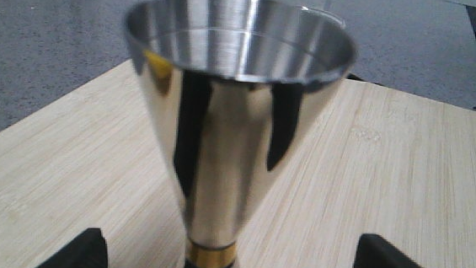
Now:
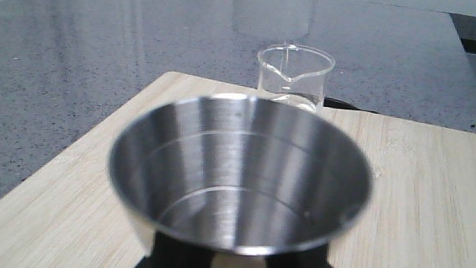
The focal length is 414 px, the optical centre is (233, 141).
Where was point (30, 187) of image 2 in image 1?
[41, 118]
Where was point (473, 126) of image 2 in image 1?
[475, 108]
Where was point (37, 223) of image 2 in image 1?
[45, 149]
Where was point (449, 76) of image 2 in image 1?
[458, 62]
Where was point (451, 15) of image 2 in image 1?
[466, 7]
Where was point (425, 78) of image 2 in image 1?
[434, 62]
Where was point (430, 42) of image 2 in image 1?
[443, 30]
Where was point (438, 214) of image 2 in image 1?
[430, 177]
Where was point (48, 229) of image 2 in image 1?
[56, 155]
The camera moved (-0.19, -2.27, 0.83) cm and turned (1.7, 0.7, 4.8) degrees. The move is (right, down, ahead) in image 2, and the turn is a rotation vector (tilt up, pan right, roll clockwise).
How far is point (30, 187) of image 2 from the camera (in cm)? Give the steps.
In image 1: (41, 118)
Lens distortion: small
Without the rotation = (41, 118) rotated by (-1.7, -0.7, -4.8) degrees = (34, 147)
Parallax in y = 147 - 187 = -40 px
Pixels from centre = 147 - 141 = 6 px
Depth = (focal length * move down - pixels from centre * move ahead) / parallax = (414 * (-2.27) - 6 * 0.83) / (-40) = (-939.78 - 4.98) / (-40) = -944.76 / (-40) = 23.6 cm
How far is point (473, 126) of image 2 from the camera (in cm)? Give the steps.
In image 1: (475, 108)
Lens distortion: small
Without the rotation = (475, 108) rotated by (-1.7, -0.7, -4.8) degrees = (465, 101)
Parallax in y = 101 - 126 = -25 px
Pixels from centre = 101 - 141 = -40 px
Depth = (focal length * move down - pixels from centre * move ahead) / parallax = (414 * (-2.27) - (-40) * 0.83) / (-25) = (-939.78 - (-33.2)) / (-25) = -906.58 / (-25) = 36.3 cm
